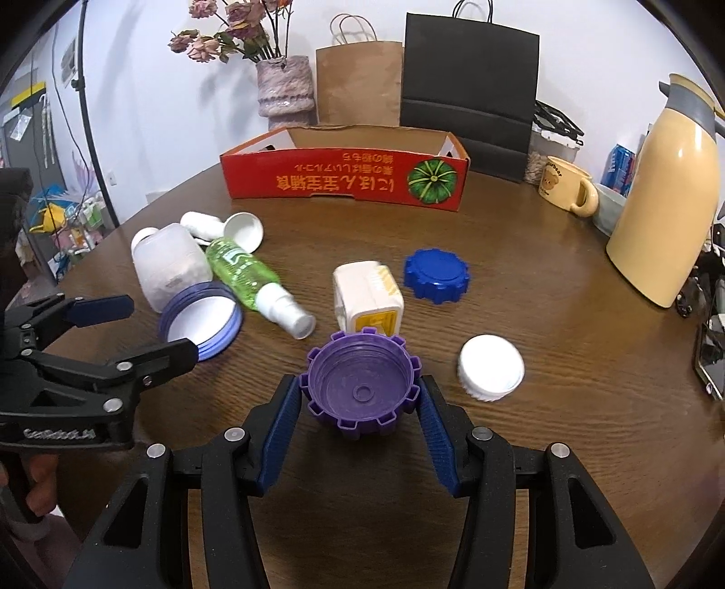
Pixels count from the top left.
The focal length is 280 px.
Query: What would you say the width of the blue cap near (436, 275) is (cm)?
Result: 5.2cm wide.
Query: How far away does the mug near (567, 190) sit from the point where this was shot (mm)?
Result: About 339mm from the camera.
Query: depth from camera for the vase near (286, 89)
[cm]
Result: It's about 43.9cm away.
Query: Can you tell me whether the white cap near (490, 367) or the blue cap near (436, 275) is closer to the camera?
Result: That's the white cap.
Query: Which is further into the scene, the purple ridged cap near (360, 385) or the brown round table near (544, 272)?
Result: I'd go with the brown round table.
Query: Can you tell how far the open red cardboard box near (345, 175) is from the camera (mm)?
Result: 305mm.
